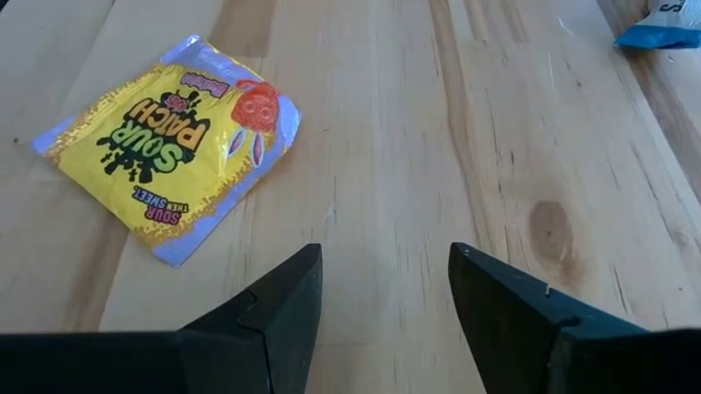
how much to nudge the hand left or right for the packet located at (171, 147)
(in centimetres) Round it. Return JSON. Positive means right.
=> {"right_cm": -8}
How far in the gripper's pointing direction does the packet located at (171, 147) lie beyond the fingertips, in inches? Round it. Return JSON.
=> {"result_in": 1}
